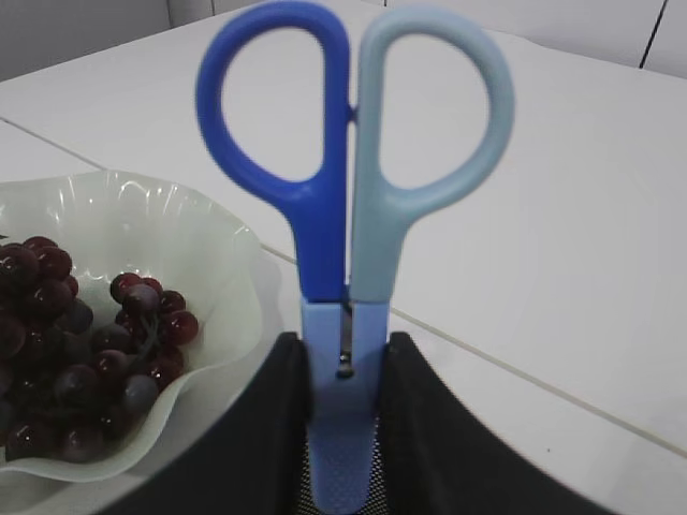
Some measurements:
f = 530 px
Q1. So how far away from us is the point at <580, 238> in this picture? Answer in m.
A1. 0.400 m

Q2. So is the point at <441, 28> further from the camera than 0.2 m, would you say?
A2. no

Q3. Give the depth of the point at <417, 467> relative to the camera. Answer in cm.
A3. 7.5 cm

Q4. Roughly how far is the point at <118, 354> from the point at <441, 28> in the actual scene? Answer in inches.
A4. 8.8 in

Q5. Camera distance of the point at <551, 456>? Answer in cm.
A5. 26.0 cm

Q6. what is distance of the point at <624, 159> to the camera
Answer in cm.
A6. 50.1 cm

